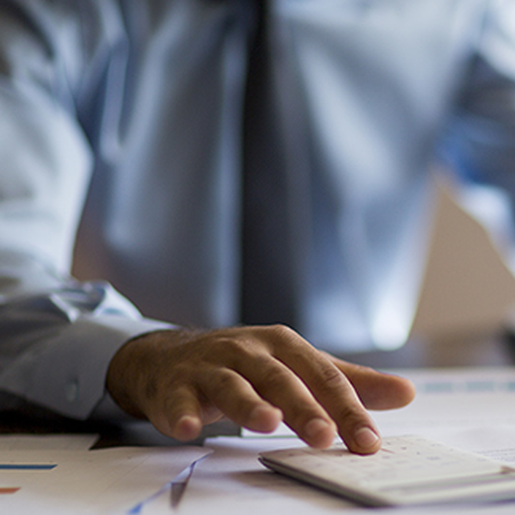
closer to camera (the shirt cuff vs the calculator): the calculator
the spot at pixel (16, 224) depth (from camera): 36.3 inches
the spot at pixel (27, 160) depth from viewpoint: 37.9 inches
the spot at pixel (184, 178) distance to camera: 45.0 inches
the spot at pixel (190, 89) depth estimate: 44.4 inches
est. distance the shirt cuff at (84, 366) to the calculator at (408, 474): 9.2 inches
the spot at pixel (184, 178) to the spot at pixel (190, 89) straight line: 2.9 inches
